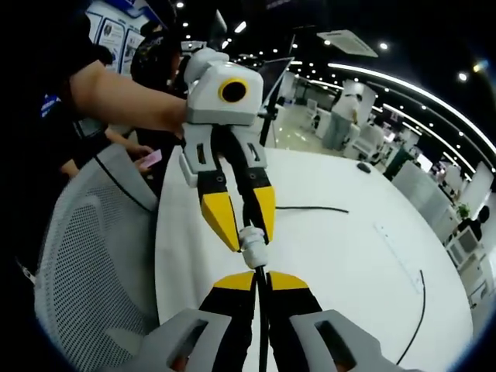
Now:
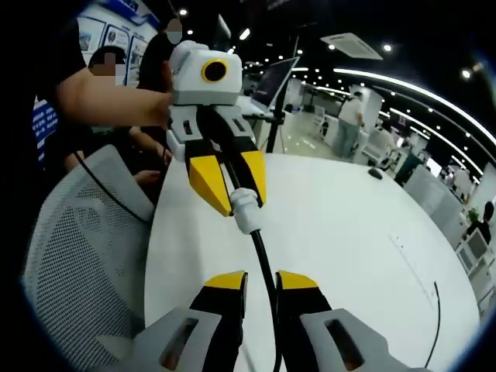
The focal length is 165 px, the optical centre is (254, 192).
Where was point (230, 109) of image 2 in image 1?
moved
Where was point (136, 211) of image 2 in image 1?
[140, 200]
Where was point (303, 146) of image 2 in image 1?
[294, 138]
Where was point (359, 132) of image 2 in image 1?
[351, 126]
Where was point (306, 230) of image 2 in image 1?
[297, 219]
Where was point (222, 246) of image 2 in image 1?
hidden
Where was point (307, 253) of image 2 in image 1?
[298, 239]
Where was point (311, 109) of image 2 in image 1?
[304, 102]
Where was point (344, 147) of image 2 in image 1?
[335, 140]
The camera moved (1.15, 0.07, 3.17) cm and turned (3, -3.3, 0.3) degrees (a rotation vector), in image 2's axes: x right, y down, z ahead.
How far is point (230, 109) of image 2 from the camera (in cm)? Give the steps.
Same point in image 1: it moved, so can't triangulate
Depth: about 17.3 cm
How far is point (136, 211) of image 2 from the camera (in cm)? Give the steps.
Same point in image 1: (140, 200)
Lens distortion: too large to triangulate
Depth: about 24.0 cm
